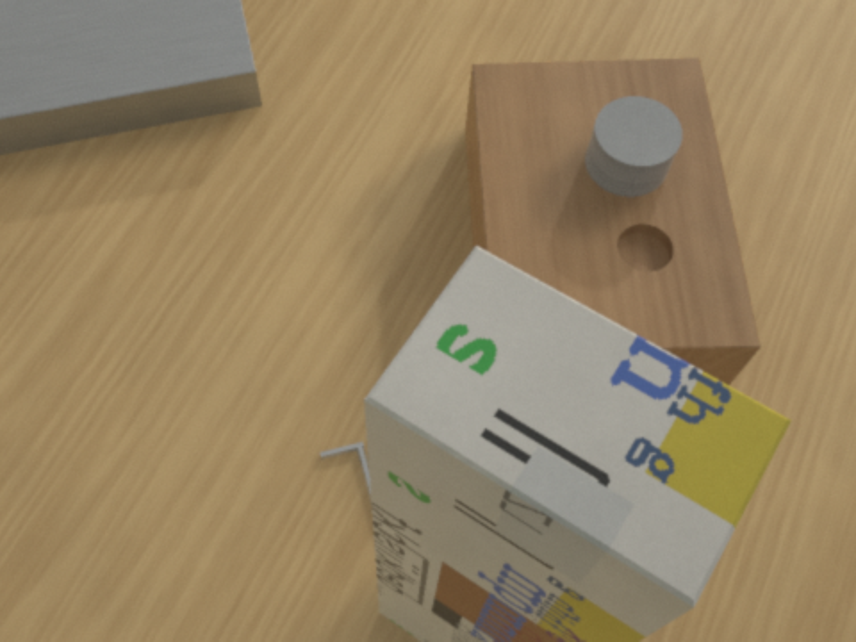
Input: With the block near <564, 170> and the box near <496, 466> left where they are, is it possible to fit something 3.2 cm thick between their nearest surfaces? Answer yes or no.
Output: yes
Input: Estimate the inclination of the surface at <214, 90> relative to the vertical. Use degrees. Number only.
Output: 0
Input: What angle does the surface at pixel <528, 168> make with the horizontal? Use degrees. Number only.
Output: 0
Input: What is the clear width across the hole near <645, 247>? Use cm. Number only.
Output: 2.1
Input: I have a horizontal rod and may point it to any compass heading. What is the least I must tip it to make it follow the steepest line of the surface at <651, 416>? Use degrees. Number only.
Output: 0
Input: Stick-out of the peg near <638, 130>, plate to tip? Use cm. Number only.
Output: 2.1
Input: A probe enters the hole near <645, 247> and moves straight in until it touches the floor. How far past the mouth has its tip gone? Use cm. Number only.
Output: 0.7
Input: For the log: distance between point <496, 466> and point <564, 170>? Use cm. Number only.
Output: 25.3
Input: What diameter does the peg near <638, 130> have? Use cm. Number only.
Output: 3.3
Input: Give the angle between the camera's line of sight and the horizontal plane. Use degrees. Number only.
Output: 64
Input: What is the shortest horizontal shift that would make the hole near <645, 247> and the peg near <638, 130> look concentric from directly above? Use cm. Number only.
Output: 4.0
